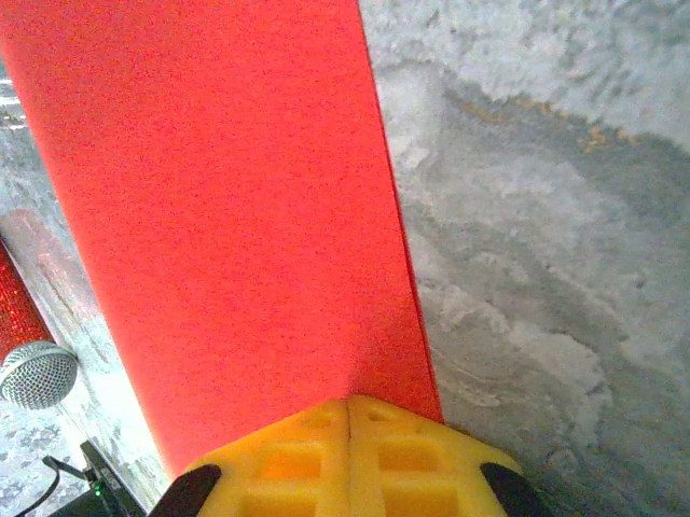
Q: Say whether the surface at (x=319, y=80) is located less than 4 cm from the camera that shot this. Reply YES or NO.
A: NO
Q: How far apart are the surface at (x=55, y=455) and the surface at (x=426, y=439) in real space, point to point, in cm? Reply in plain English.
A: Measured in 3D, the distance from the surface at (x=55, y=455) to the surface at (x=426, y=439) is 79.5 cm.
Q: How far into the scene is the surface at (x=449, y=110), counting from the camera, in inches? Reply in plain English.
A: Along the camera's viewing axis, the surface at (x=449, y=110) is 2.2 in out.
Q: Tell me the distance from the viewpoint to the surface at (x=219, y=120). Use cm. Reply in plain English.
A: The z-distance from the camera to the surface at (x=219, y=120) is 8.3 cm.
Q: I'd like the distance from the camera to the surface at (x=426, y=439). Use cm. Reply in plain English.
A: Looking through the camera, the surface at (x=426, y=439) is about 7.1 cm away.
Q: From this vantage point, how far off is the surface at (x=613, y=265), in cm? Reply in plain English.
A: The camera sees the surface at (x=613, y=265) at a depth of 4.9 cm.
